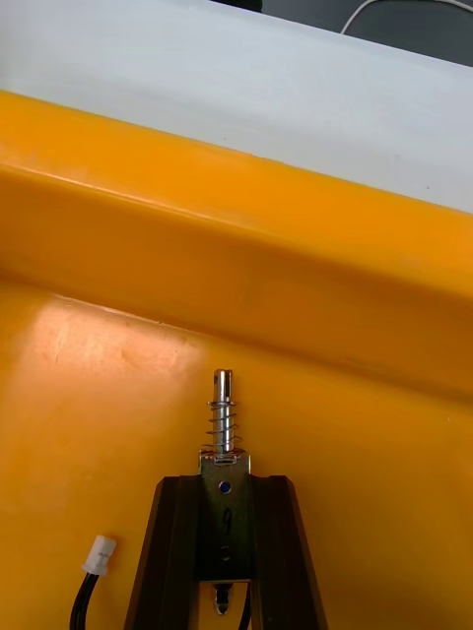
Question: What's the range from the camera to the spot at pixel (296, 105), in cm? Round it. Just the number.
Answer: 15

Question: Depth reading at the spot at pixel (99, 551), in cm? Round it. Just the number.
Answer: 10

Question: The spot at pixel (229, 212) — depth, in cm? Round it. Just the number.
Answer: 6

